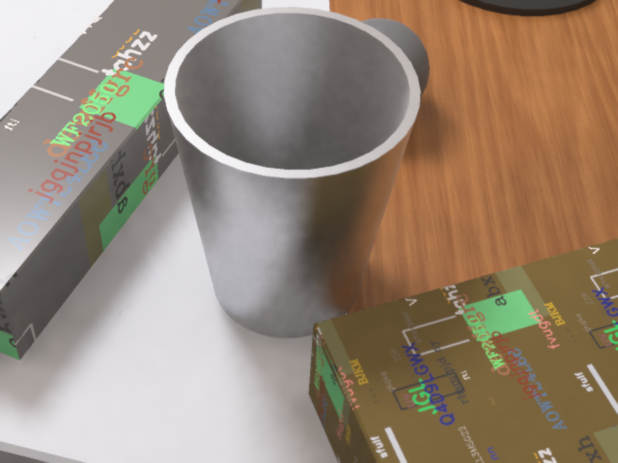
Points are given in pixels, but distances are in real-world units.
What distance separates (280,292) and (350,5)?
0.625 ft

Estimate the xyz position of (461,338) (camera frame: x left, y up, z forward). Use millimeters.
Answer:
(-44, -31, 309)

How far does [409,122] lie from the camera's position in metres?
0.297

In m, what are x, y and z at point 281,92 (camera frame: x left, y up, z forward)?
(0.009, 0.046, 0.346)

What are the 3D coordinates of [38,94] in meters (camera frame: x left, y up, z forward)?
(0.096, 0.049, 0.377)

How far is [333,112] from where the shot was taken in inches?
13.68

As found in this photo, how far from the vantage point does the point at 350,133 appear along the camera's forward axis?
348 mm

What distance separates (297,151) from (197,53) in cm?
6.0

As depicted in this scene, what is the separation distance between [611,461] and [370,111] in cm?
12.8

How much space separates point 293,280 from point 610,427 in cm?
10.2

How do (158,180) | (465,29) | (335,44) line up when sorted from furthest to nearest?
1. (465,29)
2. (158,180)
3. (335,44)

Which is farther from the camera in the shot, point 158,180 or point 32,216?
point 158,180

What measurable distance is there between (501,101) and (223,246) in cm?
16.7

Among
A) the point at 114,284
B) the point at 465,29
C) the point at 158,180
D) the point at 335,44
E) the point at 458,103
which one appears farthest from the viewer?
the point at 465,29

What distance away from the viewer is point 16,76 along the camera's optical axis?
0.437 m

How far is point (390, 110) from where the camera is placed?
0.324 metres

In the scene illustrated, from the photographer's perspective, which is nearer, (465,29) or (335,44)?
(335,44)

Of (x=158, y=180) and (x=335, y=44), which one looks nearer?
(x=335, y=44)

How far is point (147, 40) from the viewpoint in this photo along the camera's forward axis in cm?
39.8

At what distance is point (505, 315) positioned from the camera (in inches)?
12.40

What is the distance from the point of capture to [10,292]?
1.063 feet

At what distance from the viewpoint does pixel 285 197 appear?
288 mm

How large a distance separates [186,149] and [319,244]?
4.8 cm
